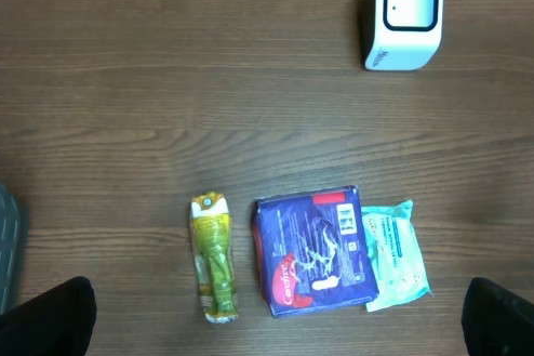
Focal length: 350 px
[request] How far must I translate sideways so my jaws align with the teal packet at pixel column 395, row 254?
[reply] Right 144mm
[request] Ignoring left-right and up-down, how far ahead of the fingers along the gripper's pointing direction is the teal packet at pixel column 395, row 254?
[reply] 260mm
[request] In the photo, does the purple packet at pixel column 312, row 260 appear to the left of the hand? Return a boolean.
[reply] False
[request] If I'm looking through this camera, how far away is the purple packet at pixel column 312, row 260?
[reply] 377mm
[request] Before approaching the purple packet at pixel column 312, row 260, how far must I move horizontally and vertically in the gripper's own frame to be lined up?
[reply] Right 42mm and down 178mm
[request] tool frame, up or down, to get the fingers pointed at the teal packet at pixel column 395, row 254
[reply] Down
